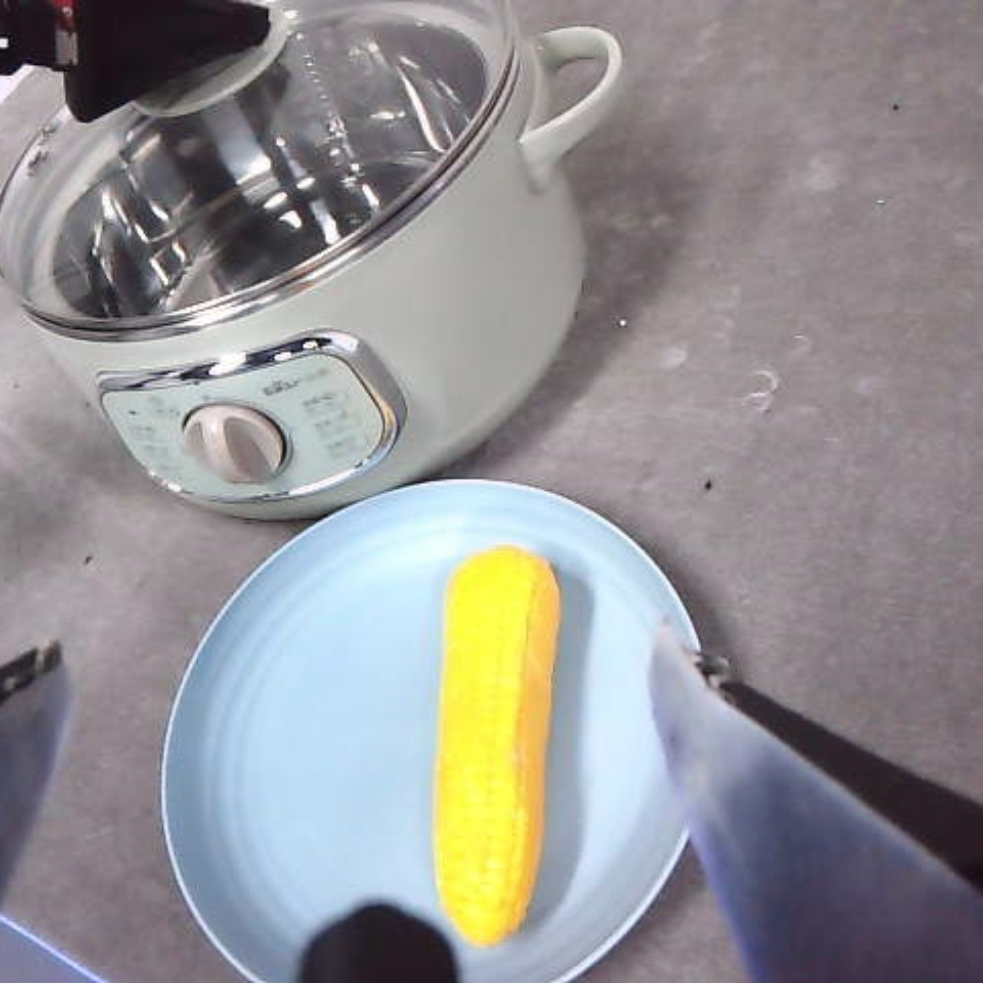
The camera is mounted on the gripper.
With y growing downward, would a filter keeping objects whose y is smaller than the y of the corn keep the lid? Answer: Yes
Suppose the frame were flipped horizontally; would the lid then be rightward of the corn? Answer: Yes
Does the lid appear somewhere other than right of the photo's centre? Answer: Yes
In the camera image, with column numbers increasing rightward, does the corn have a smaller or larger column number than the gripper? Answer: Larger
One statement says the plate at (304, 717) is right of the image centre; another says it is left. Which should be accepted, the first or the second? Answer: The second
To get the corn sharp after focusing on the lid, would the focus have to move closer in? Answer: Yes
